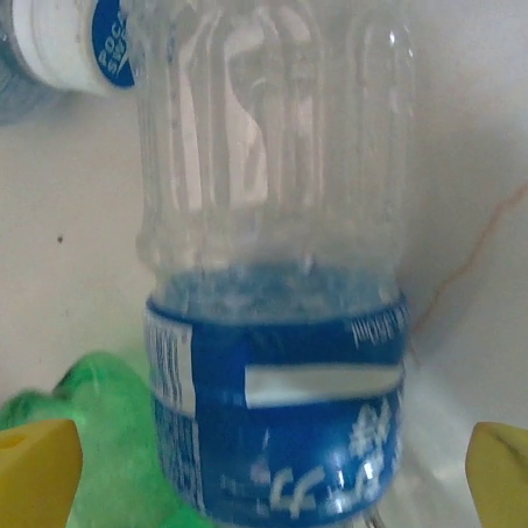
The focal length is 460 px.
Point the gripper at the green bottle at pixel (126, 512): going by the camera picture, up or down?
Down

how far is the blue-labelled bottle at pixel (302, 449) off the gripper centerline, left or right in millimeters?
Right by 5 mm

How far in front of the tool tip does the green bottle at pixel (126, 512) sit along the tool axis, ignoring sideways offset in millimeters?
19 mm

The gripper must shift which way to line up with the green bottle at pixel (126, 512), left or right?
Left

